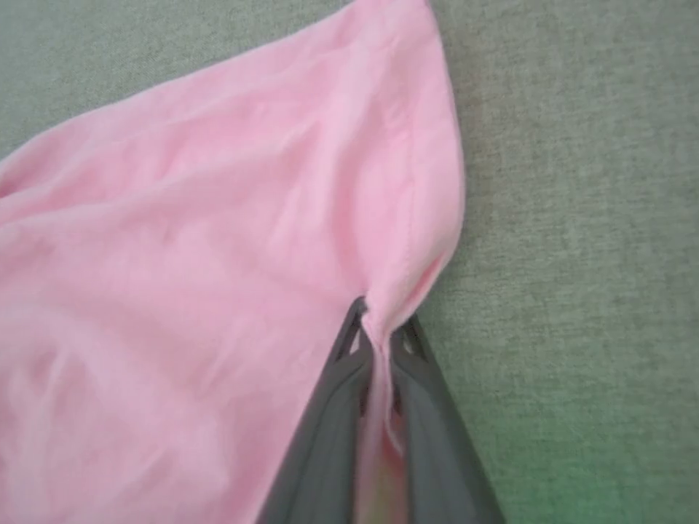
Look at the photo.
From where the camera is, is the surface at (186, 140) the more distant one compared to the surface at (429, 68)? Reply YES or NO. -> YES.
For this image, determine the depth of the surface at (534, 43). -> 103 mm.
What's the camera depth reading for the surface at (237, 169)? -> 116 mm.
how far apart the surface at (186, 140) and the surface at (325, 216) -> 62 mm.
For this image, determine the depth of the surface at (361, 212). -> 102 mm.
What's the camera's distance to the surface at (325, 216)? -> 102 mm.
